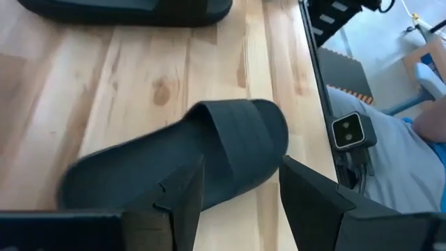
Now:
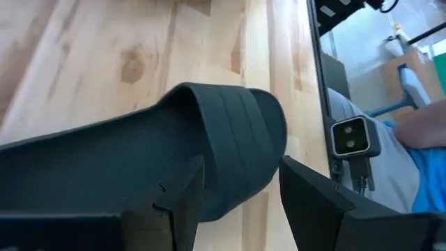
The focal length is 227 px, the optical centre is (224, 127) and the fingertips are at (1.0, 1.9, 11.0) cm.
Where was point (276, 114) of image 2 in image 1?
[277, 119]
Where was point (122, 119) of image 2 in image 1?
[156, 133]
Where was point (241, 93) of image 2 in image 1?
[244, 104]
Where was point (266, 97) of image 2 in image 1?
[267, 105]
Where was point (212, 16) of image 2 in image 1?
[218, 44]
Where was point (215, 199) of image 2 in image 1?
[228, 186]
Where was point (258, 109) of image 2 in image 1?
[259, 116]
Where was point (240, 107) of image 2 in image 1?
[244, 115]
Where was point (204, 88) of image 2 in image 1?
[215, 103]
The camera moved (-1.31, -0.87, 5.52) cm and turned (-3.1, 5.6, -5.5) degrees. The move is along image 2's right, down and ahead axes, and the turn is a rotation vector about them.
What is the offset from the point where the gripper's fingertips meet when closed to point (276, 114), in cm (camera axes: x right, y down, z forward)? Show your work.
Match in image 1: (277, 119)
Lens distortion: small
Corrected for the turn = (277, 119) rotated by (3.1, -5.6, 5.5) degrees = (255, 111)
Shift in x = 255 - 276 = -21 px
Pixels from centre = 255 - 224 = 31 px
Depth = (focal length × move right - pixels from centre × move ahead) / shift = (227 × (-1.31) - 31 × 5.52) / (-21) = (-297.37 - 171.12) / (-21) = -468.49 / (-21) = 22.3 cm
Right of the camera = (x - centre x) × depth / focal length = (276 - 224) × 22.3 / 227 = 5.1 cm
Down from the camera = (y - centre y) × depth / focal length = (114 - 127) × 22.3 / 227 = -1.3 cm
From the fingertips = (right, down, depth) - fingertips = (5.1, -1.3, 22.3) - (1.0, 1.9, 11.0) = (4.1, -3.2, 11.3) cm
If I closed now, would that point be between the fingertips? no
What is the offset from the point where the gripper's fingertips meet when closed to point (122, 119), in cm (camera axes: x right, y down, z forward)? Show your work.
Match in image 1: (156, 133)
Lens distortion: small
Corrected for the turn = (156, 133) rotated by (3.1, -5.6, 5.5) degrees = (131, 113)
Shift in x = 131 - 122 = 9 px, too small to triangulate
Depth ≈ 16.2 cm
Right of the camera = (x - centre x) × depth / focal length = (122 - 224) × 16.2 / 227 = -7.3 cm
Down from the camera = (y - centre y) × depth / focal length = (119 - 127) × 16.2 / 227 = -0.6 cm
From the fingertips = (right, down, depth) - fingertips = (-7.3, -0.6, 16.2) - (1.0, 1.9, 11.0) = (-8.3, -2.5, 5.2) cm
If I closed now, would that point be between the fingertips? no
